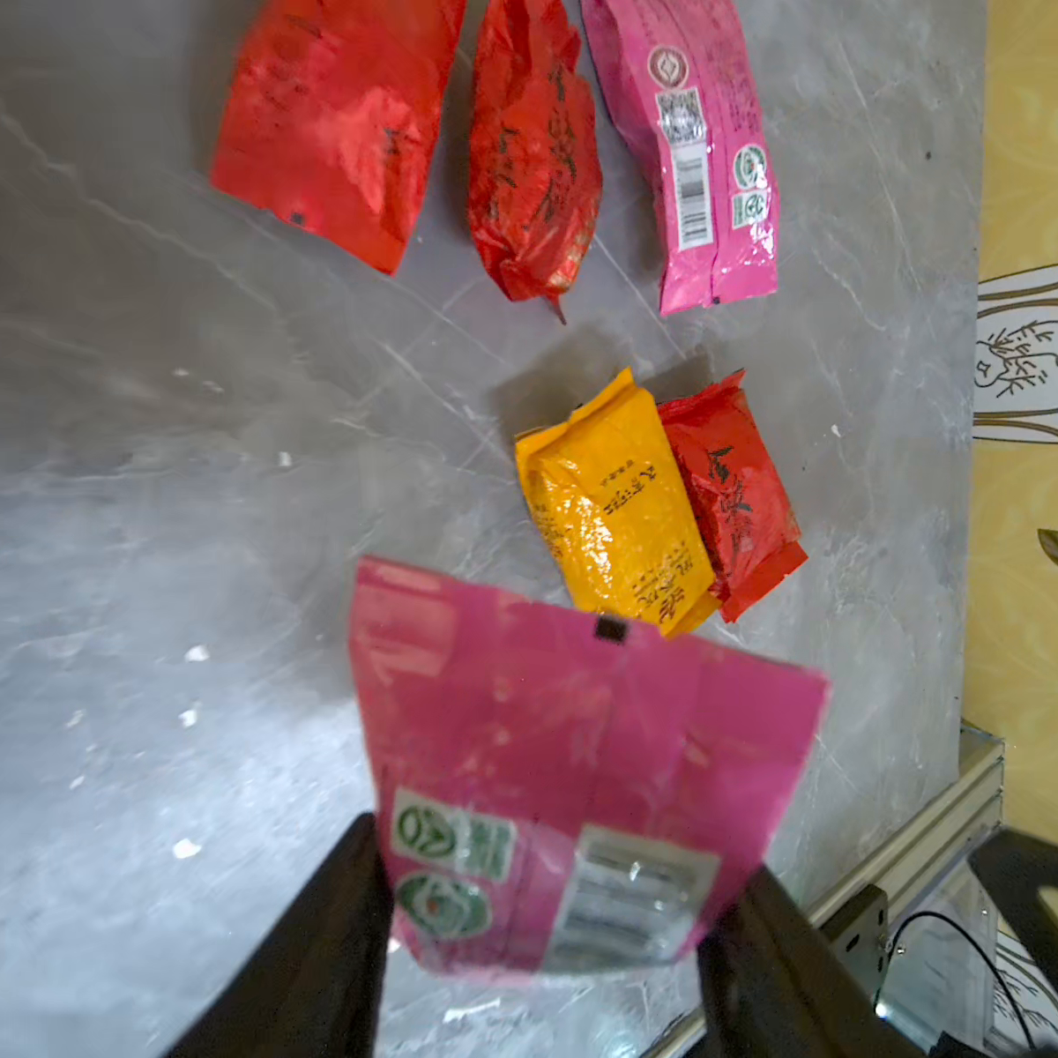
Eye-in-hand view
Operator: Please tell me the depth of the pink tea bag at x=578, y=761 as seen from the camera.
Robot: Approximately 7 cm.
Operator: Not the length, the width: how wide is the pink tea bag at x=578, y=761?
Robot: Approximately 5 cm.
